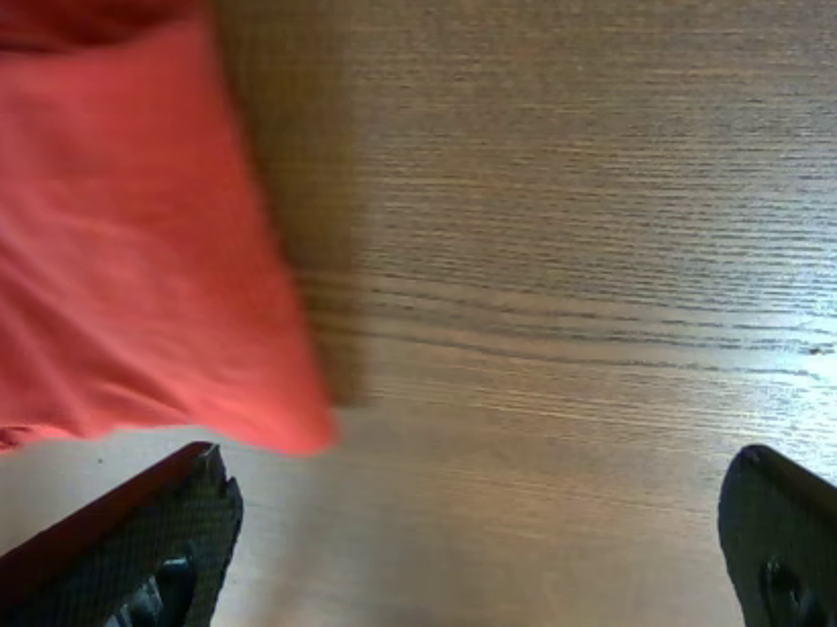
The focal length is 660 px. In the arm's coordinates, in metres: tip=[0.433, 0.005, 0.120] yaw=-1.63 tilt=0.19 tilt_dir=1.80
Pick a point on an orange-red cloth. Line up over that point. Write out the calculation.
Orange-red cloth: at (125, 344)
Spot straight below the gripper: (556, 204)
Gap right in the picture: about -0.143 m
Gap up in the picture: about -0.051 m
Picture right, in the arm's axes = (cos(yaw), sin(yaw)) = (cos(-1.63), sin(-1.63)) = (-0.059, -0.998)
Picture up, in the arm's axes = (-sin(yaw), cos(yaw)) = (0.998, -0.059)
Move = gap right * picture right + gap up * picture up = -0.143 * (-0.059, -0.998) + (-0.051) * (0.998, -0.059) = (-0.042, 0.146) m
Goal = tip + move = (0.433, 0.005) + (-0.042, 0.146) = (0.391, 0.151) m
Distance to move = sqrt((-0.042)^2 + 0.146^2) = 0.152 m
Already lined up (within 0.02 m)? 0.152 >= 0.02, so no
